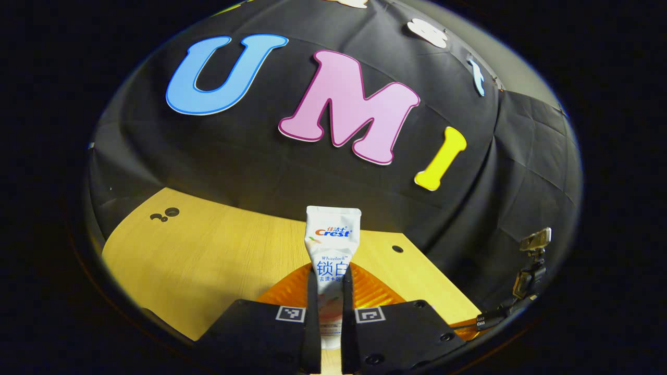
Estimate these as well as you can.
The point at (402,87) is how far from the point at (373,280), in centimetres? 52.1
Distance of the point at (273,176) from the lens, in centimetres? 47.6
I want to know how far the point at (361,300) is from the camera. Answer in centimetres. 8.0
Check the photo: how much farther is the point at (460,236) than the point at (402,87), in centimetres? 30.2
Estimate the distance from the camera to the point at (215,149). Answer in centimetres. 38.1
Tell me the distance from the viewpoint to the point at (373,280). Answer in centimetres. 10.4
